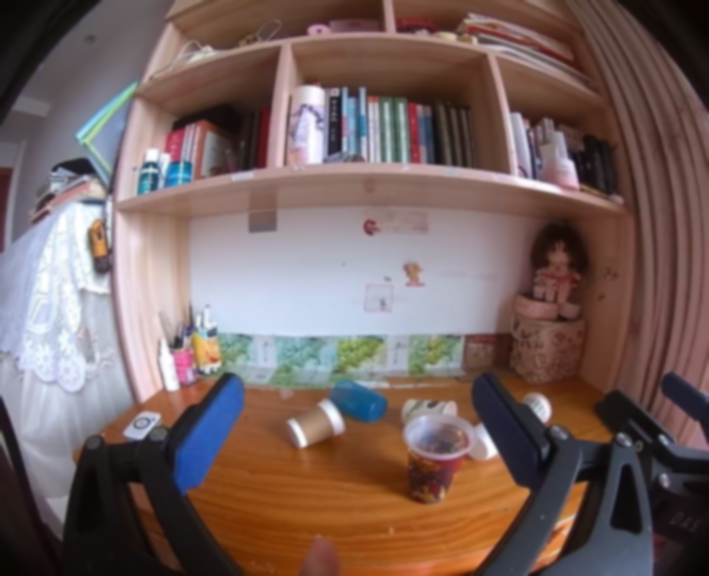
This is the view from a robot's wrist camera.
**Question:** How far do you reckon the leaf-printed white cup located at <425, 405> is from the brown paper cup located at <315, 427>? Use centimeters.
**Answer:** approximately 19.2 centimetres

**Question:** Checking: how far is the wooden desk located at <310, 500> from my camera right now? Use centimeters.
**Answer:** approximately 28.8 centimetres

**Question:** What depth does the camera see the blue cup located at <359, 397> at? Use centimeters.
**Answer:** approximately 49.5 centimetres

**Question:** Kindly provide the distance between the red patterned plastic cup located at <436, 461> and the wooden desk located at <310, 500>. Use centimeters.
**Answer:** approximately 18.2 centimetres

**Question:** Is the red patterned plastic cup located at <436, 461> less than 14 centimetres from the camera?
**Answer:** no

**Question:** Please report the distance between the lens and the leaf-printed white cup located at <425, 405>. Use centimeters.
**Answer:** approximately 43.9 centimetres

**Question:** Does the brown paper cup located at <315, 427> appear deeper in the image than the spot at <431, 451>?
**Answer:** yes

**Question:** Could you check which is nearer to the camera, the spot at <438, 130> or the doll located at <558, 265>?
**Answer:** the spot at <438, 130>

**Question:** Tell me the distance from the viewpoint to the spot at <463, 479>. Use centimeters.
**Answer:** approximately 31.3 centimetres

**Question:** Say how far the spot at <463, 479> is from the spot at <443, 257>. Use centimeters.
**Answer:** approximately 52.5 centimetres

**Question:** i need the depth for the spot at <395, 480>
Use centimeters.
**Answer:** approximately 32.9 centimetres

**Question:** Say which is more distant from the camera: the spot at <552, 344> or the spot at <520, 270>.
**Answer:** the spot at <520, 270>

